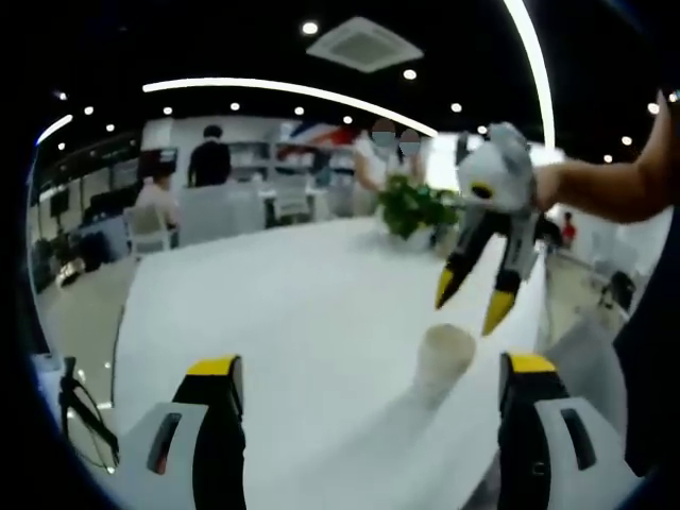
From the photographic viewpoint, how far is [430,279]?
68.7 cm

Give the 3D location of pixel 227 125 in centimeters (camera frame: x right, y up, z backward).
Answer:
(-298.1, 299.0, -367.9)

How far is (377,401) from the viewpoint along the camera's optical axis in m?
0.289

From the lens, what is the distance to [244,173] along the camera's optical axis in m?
4.303

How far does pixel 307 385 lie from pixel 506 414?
1.016 ft

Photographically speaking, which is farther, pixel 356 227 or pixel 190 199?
pixel 356 227

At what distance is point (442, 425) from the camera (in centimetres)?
24.3

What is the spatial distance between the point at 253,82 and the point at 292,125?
95.37 inches

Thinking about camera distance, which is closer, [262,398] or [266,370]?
[262,398]

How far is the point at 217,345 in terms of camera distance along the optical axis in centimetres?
34.5

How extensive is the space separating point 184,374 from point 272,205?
9.095ft

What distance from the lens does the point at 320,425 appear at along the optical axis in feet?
0.788

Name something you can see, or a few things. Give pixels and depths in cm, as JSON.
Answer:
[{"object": "white table", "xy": [288, 308], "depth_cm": 49.4}, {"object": "green plant", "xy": [412, 204], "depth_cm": 79.1}, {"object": "paper cup", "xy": [443, 359], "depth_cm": 24.2}]

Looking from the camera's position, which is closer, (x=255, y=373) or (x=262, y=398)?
(x=262, y=398)

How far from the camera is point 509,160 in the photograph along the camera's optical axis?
15.0cm

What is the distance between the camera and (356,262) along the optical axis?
0.780 m

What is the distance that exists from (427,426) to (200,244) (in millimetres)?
1073

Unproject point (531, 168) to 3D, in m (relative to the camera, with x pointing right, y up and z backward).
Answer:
(0.154, 0.084, -0.150)
